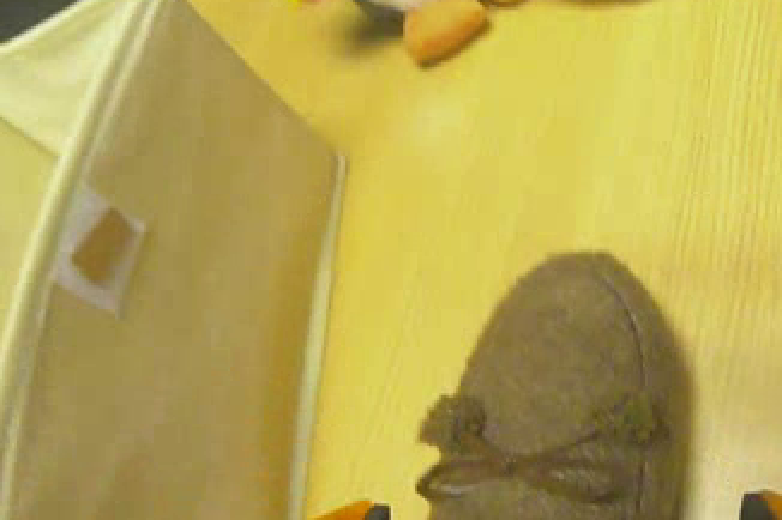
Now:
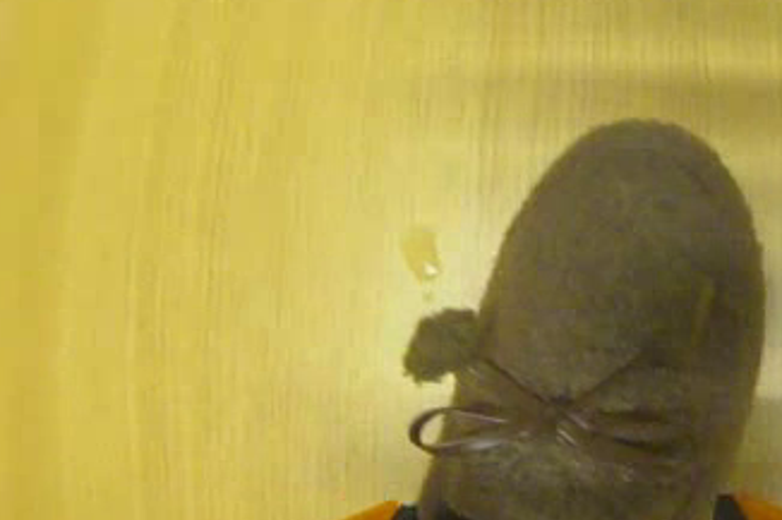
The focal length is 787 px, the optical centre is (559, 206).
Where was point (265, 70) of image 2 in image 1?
out of view
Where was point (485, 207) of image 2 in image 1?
out of view
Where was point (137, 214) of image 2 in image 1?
hidden
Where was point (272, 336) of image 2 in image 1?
out of view
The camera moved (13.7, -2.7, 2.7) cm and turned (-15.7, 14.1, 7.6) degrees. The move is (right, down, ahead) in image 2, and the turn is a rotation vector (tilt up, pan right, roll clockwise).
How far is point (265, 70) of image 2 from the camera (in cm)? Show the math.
Match in image 1: out of view, so can't triangulate
Depth: about 31.2 cm
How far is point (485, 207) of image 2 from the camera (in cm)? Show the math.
Match in image 1: out of view, so can't triangulate
Depth: about 29.2 cm
